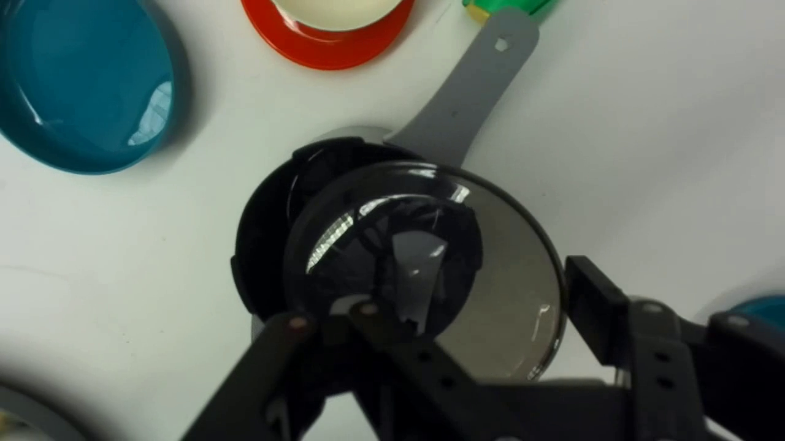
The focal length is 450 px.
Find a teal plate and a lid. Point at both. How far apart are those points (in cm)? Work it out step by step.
Teal plate: pixel (86, 66), depth ≈ 26.1 cm
Lid: pixel (413, 236), depth ≈ 15.2 cm
Difference in the image plane ≈ 20.8 cm
Depth difference = 26.1 - 15.2 = 10.9 cm
Distance = √(difference in the image plane² + depth difference²) = √(20.8² + 10.9²) = 23.5 cm
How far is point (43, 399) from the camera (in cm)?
36.0
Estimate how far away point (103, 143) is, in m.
0.27
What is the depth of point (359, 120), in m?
0.27
